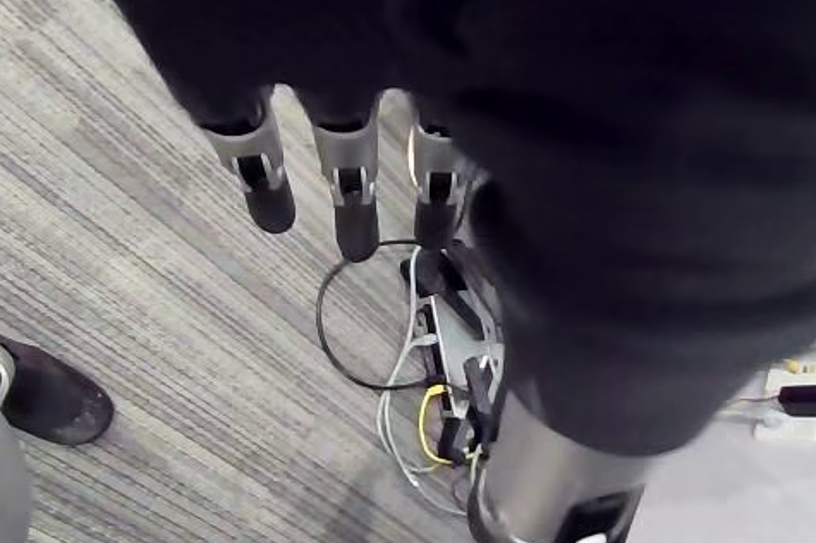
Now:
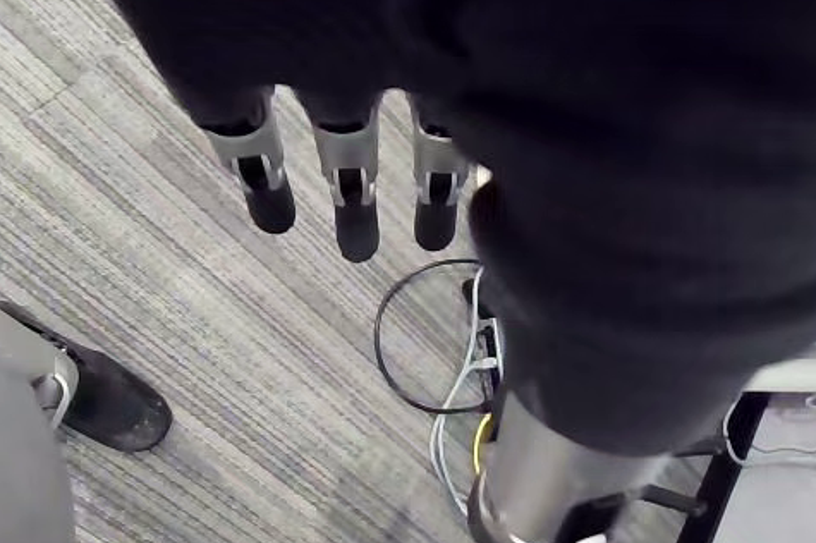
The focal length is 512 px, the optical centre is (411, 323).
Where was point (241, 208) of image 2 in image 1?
[172, 196]
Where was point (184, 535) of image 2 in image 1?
[135, 524]
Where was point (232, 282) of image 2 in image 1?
[168, 270]
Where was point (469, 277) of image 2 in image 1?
[406, 257]
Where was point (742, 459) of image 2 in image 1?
hidden
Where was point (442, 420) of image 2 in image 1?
[387, 396]
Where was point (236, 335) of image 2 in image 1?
[176, 324]
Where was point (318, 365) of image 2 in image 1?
[262, 349]
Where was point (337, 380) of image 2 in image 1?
[282, 363]
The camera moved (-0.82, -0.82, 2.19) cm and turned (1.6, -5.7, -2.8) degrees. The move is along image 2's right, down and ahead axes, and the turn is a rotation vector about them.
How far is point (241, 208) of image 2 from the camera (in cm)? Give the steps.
In image 1: (172, 196)
Lens distortion: small
With the camera's turn undone = (172, 196) rotated by (-1.6, 5.7, 2.8) degrees = (239, 206)
Parallax in x = 239 - 241 = -2 px, too small to triangulate
Depth ~ 57.2 cm
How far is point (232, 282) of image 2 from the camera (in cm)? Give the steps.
In image 1: (168, 270)
Lens distortion: small
With the camera's turn undone = (168, 270) rotated by (-1.6, 5.7, 2.8) degrees = (231, 276)
Parallax in y = 276 - 282 = -6 px, too small to triangulate
Depth ~ 56.0 cm
